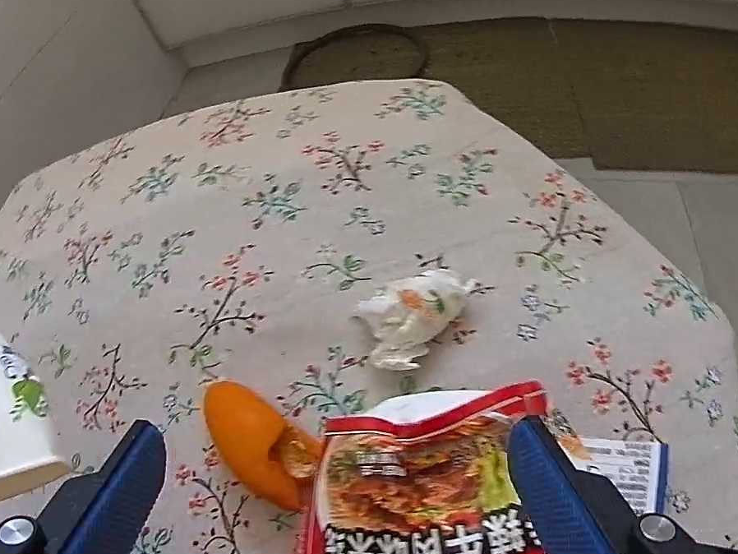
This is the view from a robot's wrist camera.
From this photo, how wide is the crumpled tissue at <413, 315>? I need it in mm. 34
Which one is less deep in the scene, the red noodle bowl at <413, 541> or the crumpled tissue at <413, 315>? red noodle bowl
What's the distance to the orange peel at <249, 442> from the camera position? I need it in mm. 215
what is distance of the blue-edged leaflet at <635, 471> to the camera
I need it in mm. 168
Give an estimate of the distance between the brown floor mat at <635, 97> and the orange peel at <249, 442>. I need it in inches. 28.5
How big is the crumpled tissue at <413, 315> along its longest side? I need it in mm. 56
